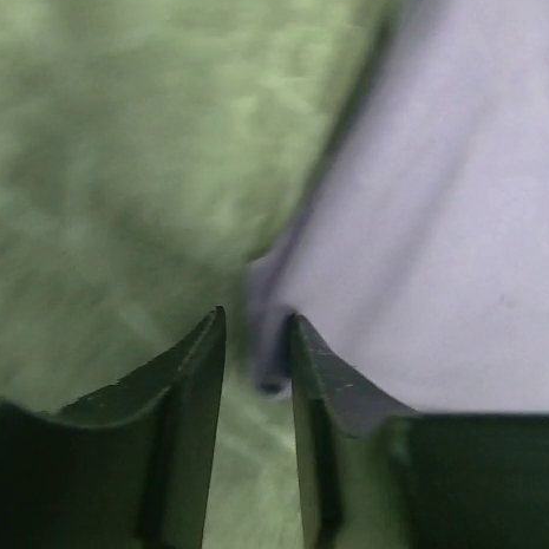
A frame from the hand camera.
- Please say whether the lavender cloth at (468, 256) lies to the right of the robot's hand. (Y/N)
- Y
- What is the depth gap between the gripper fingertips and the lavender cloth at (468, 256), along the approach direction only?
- 3.9 cm
